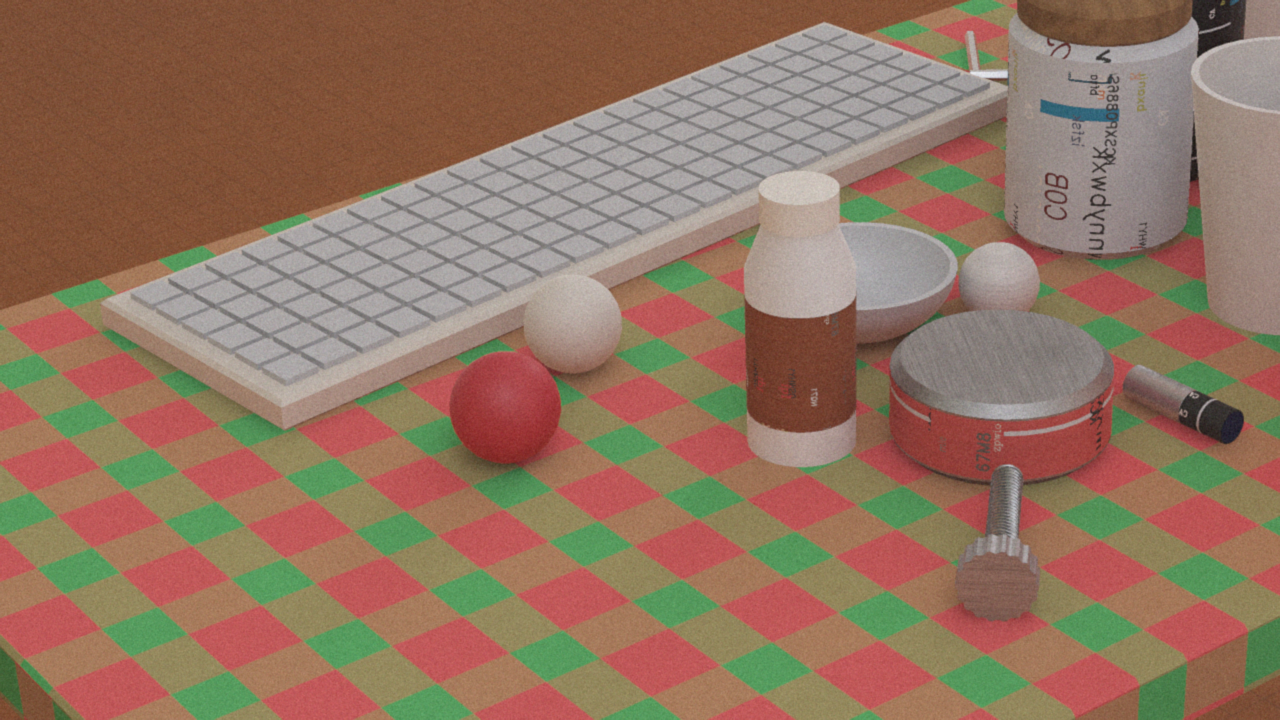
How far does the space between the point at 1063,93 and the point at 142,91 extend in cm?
201.4

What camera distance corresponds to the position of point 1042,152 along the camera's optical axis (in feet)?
4.042

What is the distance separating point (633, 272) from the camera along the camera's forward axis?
4.086 ft

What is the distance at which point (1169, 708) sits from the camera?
0.986 m

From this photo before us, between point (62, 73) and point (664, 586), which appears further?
point (62, 73)

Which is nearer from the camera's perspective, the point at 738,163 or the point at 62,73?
the point at 738,163

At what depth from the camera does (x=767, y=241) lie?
107.1 centimetres

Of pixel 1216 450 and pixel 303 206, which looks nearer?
pixel 1216 450

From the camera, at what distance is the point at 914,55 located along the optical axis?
1425 mm

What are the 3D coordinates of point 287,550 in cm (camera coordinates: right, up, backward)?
(-12.9, -7.0, -106.3)

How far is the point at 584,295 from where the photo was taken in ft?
3.790

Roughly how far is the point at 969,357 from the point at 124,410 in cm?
33.8

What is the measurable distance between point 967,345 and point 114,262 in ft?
5.670

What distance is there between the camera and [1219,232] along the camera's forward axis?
1.175 meters

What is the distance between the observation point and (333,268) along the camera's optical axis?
4.054 feet

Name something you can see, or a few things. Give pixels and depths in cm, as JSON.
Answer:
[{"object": "bottle", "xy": [800, 325], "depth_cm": 107.4}, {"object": "battery", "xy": [1183, 404], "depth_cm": 111.2}]

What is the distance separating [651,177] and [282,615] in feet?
1.159

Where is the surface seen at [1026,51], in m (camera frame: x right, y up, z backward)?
(0.163, 0.130, -1.220)
